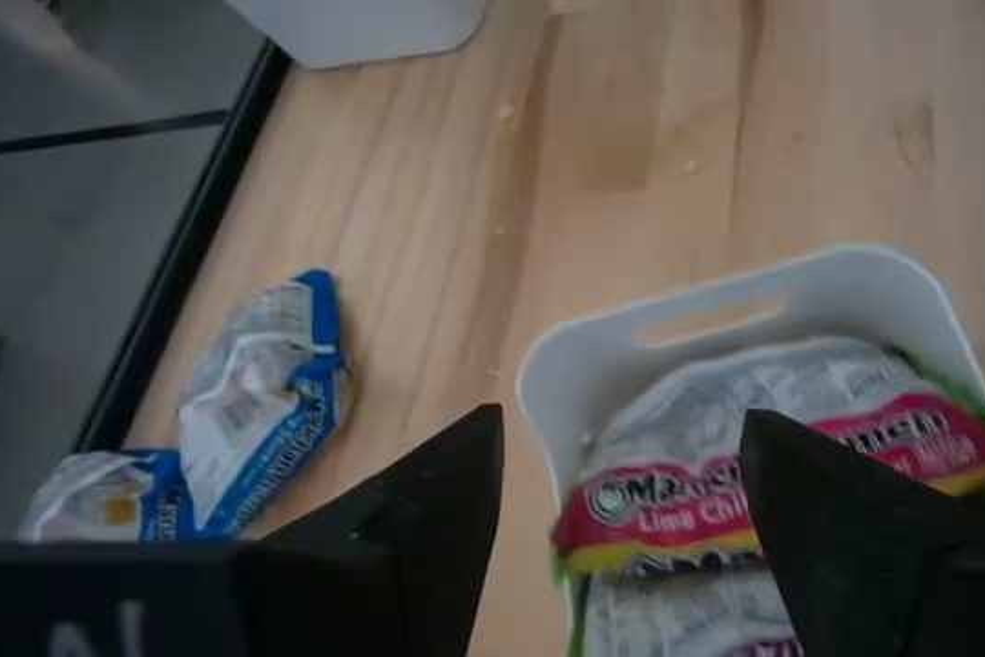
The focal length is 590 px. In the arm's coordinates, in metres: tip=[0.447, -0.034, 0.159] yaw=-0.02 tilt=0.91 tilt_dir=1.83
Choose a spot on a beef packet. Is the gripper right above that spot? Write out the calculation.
Beef packet: at (112, 495)
Where the gripper would land: (695, 516)
Error right in the picture: about -0.330 m
Error up in the picture: about 0.044 m
Picture right, in the arm's axes = (cos(yaw), sin(yaw)) = (cos(-0.02), sin(-0.02)) = (1.000, -0.020)
Picture up, in the arm's axes = (-sin(yaw), cos(yaw)) = (0.020, 1.000)
Move = error right * picture right + error up * picture up = -0.330 * (1.000, -0.020) + 0.044 * (0.020, 1.000) = (-0.329, 0.051) m
Goal = tip + move = (0.447, -0.034) + (-0.329, 0.051) = (0.118, 0.017) m
Length of the move = sqrt((-0.329)^2 + 0.051^2) = 0.333 m
Lined up (within 0.02 m)? 0.333 >= 0.02, so no
